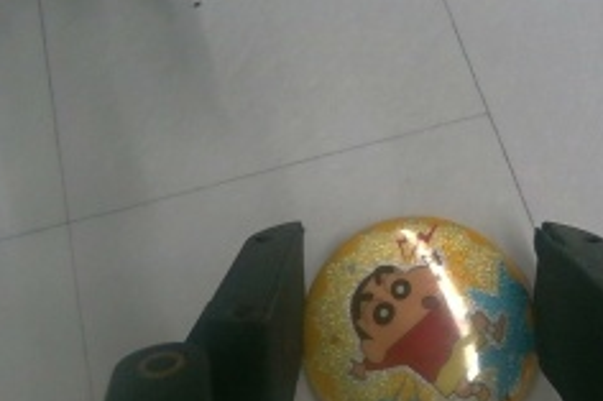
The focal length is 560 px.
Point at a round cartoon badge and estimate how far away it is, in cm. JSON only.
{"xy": [420, 325], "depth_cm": 10.3}
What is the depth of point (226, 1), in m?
0.132
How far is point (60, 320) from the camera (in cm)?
11.1
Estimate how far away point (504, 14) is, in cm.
13.0
